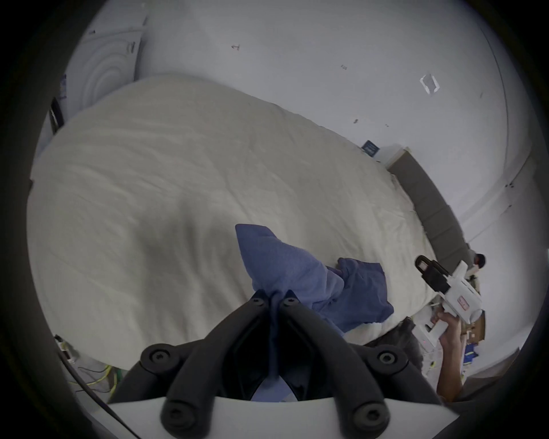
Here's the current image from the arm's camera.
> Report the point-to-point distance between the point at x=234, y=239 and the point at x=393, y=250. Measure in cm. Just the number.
61.5
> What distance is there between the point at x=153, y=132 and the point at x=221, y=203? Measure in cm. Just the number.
27.5
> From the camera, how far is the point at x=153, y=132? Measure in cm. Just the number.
29.2
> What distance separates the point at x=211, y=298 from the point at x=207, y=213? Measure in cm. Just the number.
14.2
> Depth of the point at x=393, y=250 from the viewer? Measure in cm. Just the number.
53.4
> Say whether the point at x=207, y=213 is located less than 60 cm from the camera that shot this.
yep
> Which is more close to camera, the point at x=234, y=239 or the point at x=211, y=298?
point at x=211, y=298
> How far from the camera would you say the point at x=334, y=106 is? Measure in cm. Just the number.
91.9
